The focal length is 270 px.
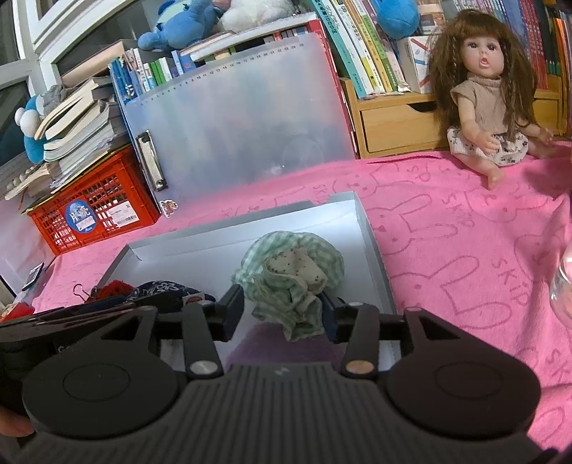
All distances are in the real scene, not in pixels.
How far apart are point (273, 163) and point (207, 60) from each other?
20.4 cm

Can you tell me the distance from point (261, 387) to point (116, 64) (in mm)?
478

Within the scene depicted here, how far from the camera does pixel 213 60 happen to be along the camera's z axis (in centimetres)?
35.4

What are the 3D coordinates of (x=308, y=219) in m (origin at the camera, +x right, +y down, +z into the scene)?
(0.027, -0.009, 0.279)

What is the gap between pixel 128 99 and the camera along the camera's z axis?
13.69 inches

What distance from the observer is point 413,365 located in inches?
2.11

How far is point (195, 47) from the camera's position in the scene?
1.114 ft

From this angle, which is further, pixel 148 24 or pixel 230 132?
pixel 148 24

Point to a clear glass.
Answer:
[562, 286]

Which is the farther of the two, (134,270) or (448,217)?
(134,270)

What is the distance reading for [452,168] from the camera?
0.994 feet

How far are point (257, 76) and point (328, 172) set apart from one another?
0.177m

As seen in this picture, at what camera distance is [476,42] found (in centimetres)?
21.6

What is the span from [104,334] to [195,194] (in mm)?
367

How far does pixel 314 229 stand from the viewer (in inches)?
10.85

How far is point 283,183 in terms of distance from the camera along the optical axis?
1.269ft

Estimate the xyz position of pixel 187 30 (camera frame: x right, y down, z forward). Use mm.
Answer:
(-161, -333, 337)

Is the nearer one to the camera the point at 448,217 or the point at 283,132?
the point at 448,217
